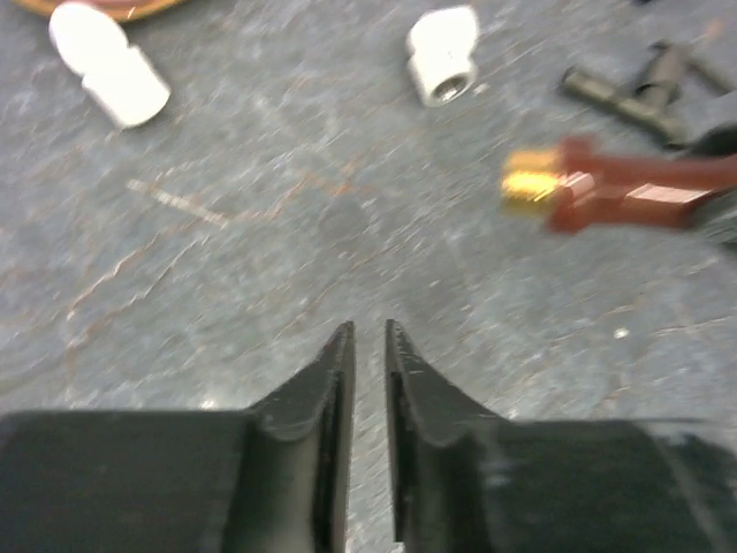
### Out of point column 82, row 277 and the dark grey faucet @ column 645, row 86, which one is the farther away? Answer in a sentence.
The dark grey faucet @ column 645, row 86 is further.

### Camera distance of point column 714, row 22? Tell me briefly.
Estimated at 0.389 m.

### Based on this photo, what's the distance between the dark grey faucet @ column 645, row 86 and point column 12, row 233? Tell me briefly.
~0.442 m

